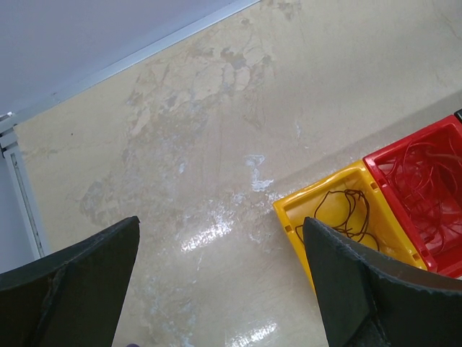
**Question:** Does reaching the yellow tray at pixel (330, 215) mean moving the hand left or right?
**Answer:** right

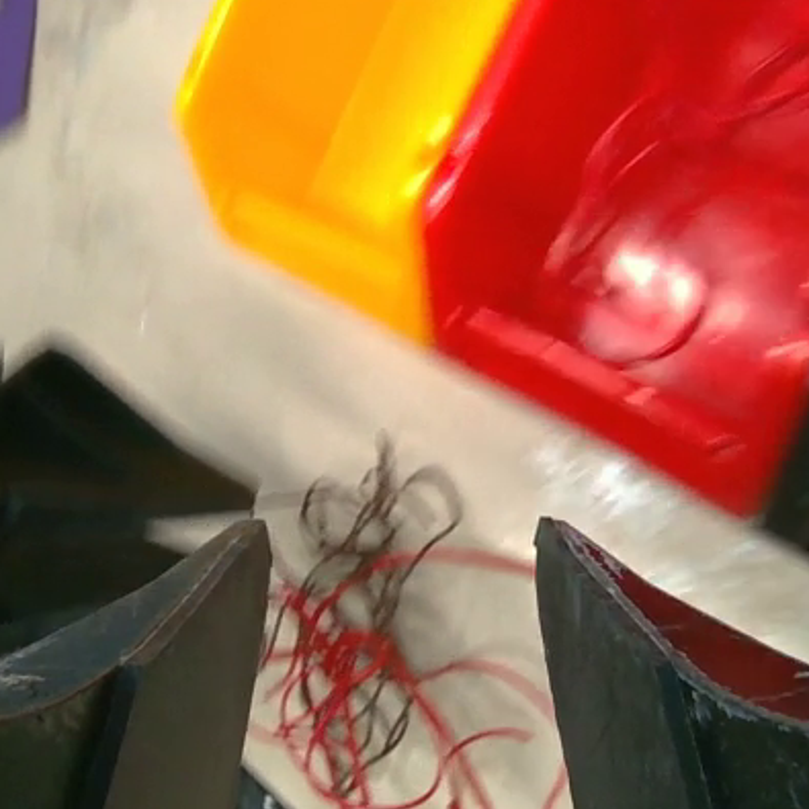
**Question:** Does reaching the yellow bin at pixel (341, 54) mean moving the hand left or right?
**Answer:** left

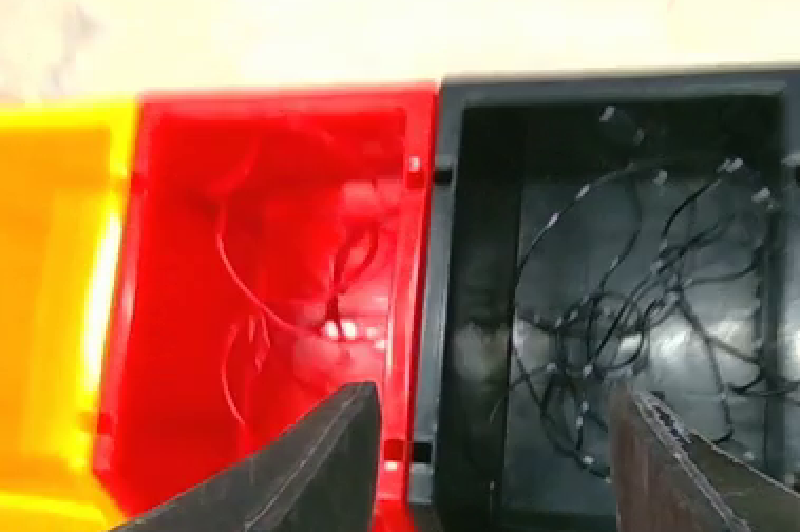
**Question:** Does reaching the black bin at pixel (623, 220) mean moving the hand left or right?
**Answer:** right

